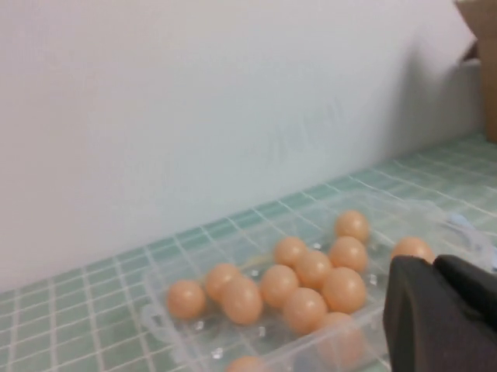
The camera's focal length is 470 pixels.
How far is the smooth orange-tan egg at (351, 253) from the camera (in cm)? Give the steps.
True span: about 4.2 cm
Endpoints: (330, 249), (367, 256)
Apparent span = sqrt((367 - 330)^2 + (256 - 249)^2) = 38 px
Distance from the camera = focal length * true span / apparent span = 470 * 4.2 / 38 = 51.9 cm
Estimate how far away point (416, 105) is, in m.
0.885
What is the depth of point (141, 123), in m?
0.693
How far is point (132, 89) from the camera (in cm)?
67.3
